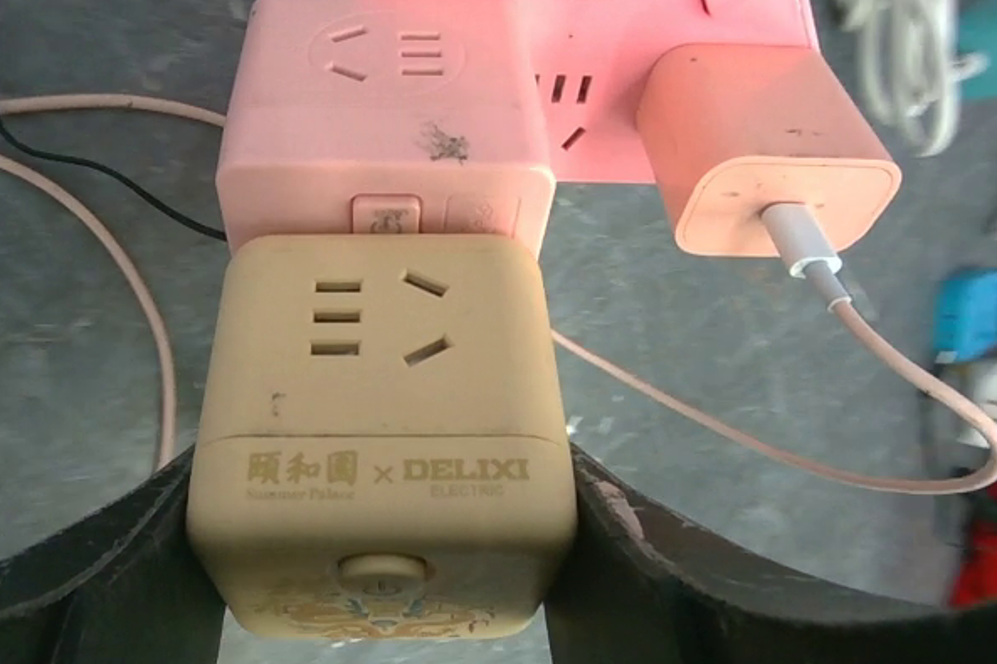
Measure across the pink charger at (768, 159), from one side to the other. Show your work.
Real size ≈ 4.6 cm
Edge pixels: (768, 46), (768, 256)
Size in the image = 256 - 46 = 210 px
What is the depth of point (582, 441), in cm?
30.6
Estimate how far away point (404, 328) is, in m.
0.113
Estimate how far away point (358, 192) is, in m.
0.121
